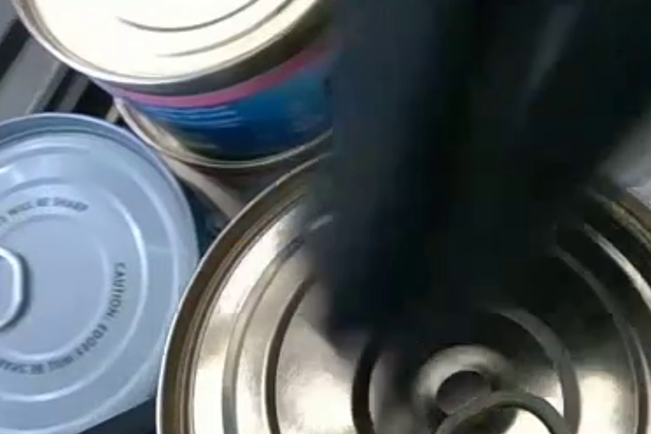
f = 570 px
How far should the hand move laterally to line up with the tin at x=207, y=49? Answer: It comes to 4.8 cm left.
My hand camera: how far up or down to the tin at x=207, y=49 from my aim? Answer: Should be 6.4 cm up.
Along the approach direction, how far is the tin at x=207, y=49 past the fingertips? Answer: 2.7 cm forward.
